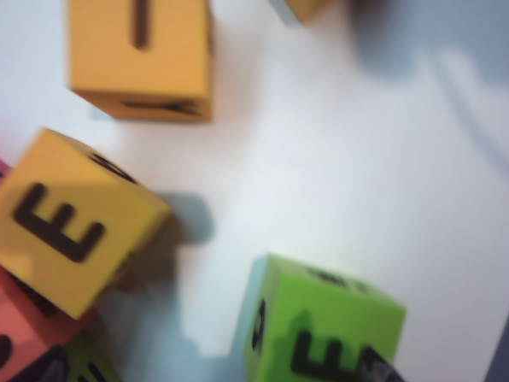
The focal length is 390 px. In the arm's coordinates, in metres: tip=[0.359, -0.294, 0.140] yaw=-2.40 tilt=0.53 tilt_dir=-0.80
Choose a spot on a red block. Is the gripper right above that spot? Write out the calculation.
Red block: at (16, 325)
Spot straight below the gripper: (235, 285)
Gap right in the picture: about -0.076 m
Gap up in the picture: about -0.006 m
Picture right, in the arm's axes = (cos(yaw), sin(yaw)) = (cos(-2.40), sin(-2.40)) = (-0.737, -0.675)
Picture up, in the arm's axes = (-sin(yaw), cos(yaw)) = (0.675, -0.737)
Move = gap right * picture right + gap up * picture up = -0.076 * (-0.737, -0.675) + (-0.006) * (0.675, -0.737) = (0.052, 0.056) m
Target = tip + move = (0.359, -0.294) + (0.052, 0.056) = (0.411, -0.238) m
Distance to move = sqrt(0.052^2 + 0.056^2) = 0.076 m
Lined up (within 0.02 m)? 0.076 >= 0.02, so no
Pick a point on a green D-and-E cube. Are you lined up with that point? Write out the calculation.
Green D-and-E cube: at (316, 320)
Spot straight below the gripper: (235, 285)
Gap right in the picture: about 0.033 m
Gap up in the picture: about -0.003 m
Picture right, in the arm's axes = (cos(yaw), sin(yaw)) = (cos(-2.40), sin(-2.40)) = (-0.737, -0.675)
Picture up, in the arm's axes = (-sin(yaw), cos(yaw)) = (0.675, -0.737)
Move = gap right * picture right + gap up * picture up = 0.033 * (-0.737, -0.675) + (-0.003) * (0.675, -0.737) = (-0.026, -0.020) m
Target = tip + move = (0.359, -0.294) + (-0.026, -0.020) = (0.333, -0.314) m
Distance to move = sqrt((-0.026)^2 + (-0.020)^2) = 0.033 m
Lined up (within 0.02 m)? 0.033 >= 0.02, so no
